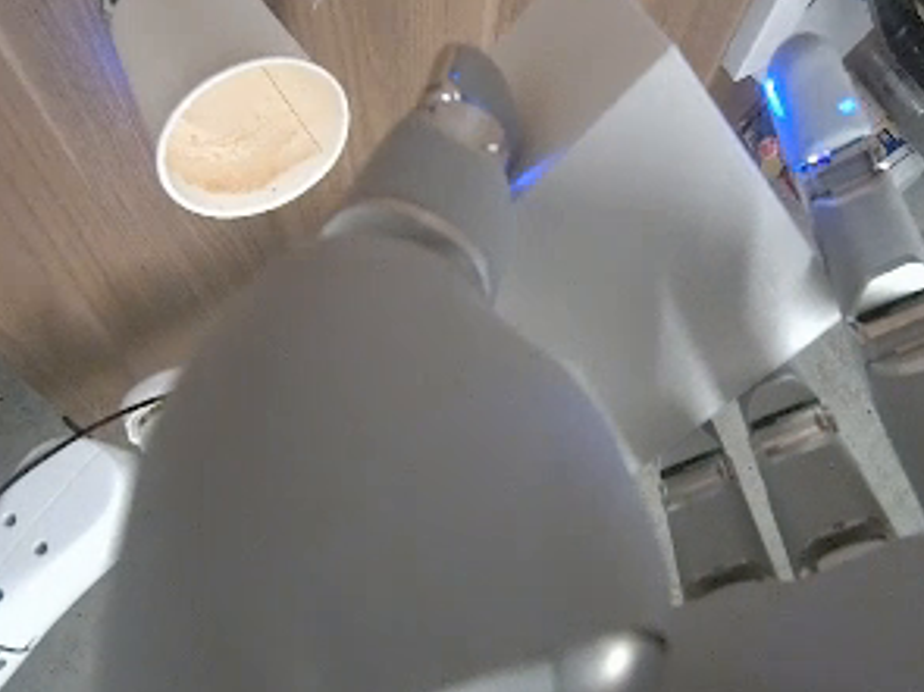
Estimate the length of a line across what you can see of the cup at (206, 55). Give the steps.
Real size ≈ 6.8 cm
Opposite edges: (129, 83), (282, 28)
Size in pixels = √((282 − 129)² + (83 − 28)²) = 163 px
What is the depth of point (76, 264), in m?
0.455
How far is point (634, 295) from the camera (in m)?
0.136
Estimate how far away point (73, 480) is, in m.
0.426
